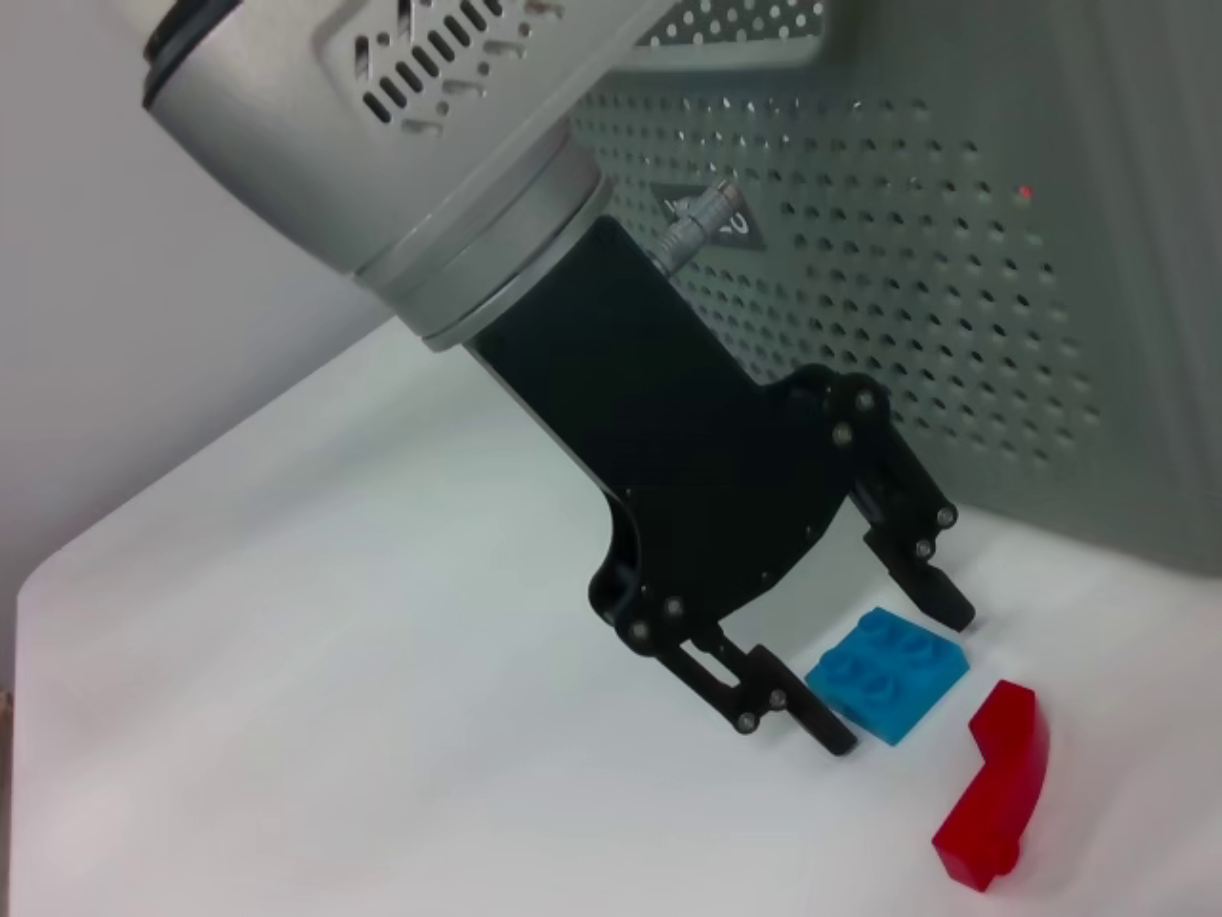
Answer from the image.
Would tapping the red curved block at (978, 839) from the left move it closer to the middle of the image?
No
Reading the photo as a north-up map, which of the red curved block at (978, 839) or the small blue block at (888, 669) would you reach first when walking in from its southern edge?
The red curved block
